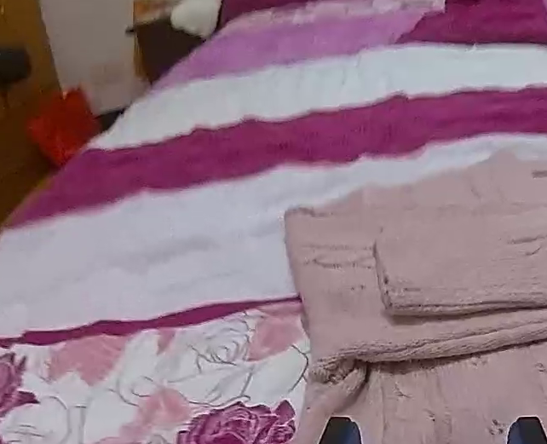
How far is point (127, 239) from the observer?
18.16 inches

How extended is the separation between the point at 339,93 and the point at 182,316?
45.0cm

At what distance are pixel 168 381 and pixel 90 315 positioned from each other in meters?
0.116

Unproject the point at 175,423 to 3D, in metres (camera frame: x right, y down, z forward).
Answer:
(-0.057, 0.103, 0.262)

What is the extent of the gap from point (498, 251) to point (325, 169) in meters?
0.211

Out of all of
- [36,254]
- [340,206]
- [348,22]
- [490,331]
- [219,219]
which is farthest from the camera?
[348,22]

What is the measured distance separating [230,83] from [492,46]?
432 millimetres

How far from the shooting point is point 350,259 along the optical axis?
33.3 cm

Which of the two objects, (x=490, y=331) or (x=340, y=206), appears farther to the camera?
(x=340, y=206)

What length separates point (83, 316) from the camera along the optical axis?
37.7 centimetres

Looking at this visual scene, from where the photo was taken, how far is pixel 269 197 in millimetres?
455

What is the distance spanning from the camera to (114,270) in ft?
1.387

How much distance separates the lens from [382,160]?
468 mm

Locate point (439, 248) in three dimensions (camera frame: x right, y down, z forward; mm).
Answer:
(104, 16, 316)

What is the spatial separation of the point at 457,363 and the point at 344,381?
0.192ft

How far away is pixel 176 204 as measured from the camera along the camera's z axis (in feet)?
1.623

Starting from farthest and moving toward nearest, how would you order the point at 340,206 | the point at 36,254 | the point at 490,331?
the point at 36,254
the point at 340,206
the point at 490,331

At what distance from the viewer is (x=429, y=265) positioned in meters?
0.293

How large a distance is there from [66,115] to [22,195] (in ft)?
1.304

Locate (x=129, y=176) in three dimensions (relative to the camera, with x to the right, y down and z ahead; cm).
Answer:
(-17.3, -5.6, 60.5)

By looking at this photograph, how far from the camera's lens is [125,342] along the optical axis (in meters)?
0.337

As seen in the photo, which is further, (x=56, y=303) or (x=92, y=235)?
(x=92, y=235)

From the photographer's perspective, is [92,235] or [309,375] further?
[92,235]
